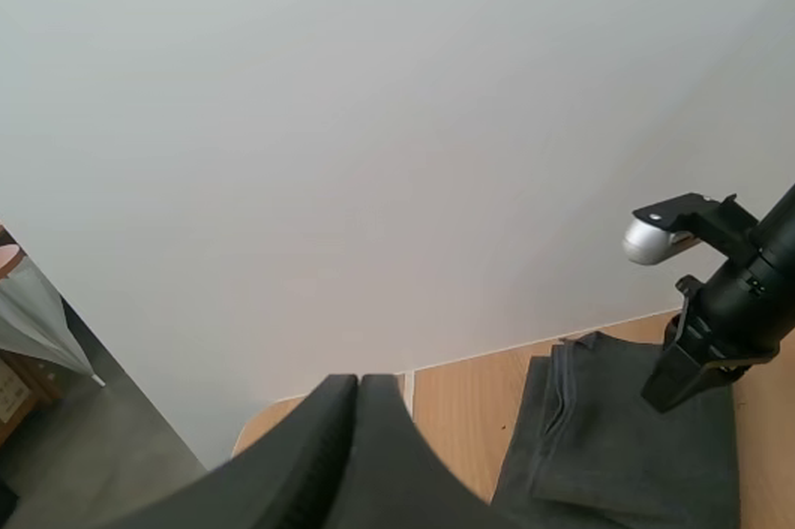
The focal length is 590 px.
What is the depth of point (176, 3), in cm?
48.3
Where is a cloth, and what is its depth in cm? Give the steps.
Position in the image: (608, 472)
Edges: (516, 426), (736, 465)
Apparent size = sqrt((736 - 516)^2 + (465 - 426)^2) = 223 px
Real size ≈ 19.1 cm
Distance from the camera = focal length * real size / apparent size = 590 * 19.1 / 223 = 50.5 cm
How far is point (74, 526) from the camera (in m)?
1.769
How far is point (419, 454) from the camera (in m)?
0.085
